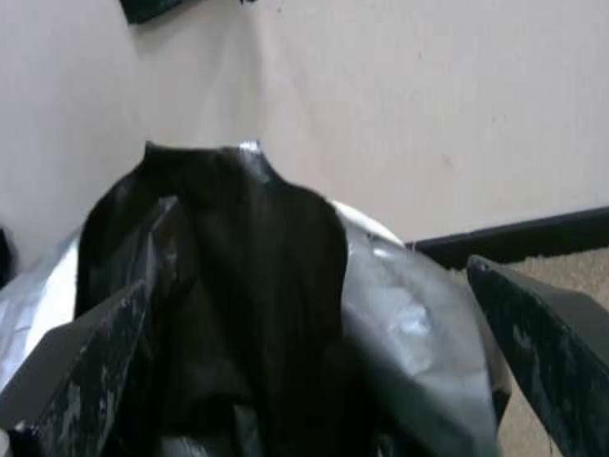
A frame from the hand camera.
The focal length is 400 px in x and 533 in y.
The spot at [294, 111] has a depth from the camera of 0.552 metres.
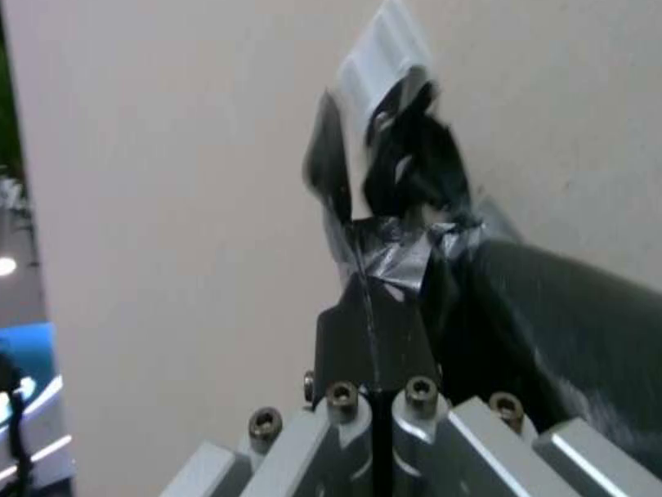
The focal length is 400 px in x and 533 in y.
The spot at [591, 242] has a depth from the camera of 0.133 metres.
